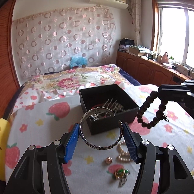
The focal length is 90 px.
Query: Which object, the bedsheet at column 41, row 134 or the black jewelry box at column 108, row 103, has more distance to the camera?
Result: The black jewelry box, I'd say.
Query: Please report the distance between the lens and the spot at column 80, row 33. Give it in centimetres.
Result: The spot at column 80, row 33 sits about 160.8 cm away.
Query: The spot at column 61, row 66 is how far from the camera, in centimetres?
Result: Depth: 187.0 cm.
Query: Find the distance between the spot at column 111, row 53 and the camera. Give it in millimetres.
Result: The spot at column 111, row 53 sits about 2063 mm away.
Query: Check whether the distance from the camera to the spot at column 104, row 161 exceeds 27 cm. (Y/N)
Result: N.
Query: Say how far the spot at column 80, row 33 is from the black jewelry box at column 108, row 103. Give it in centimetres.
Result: I'd say 194.7 cm.
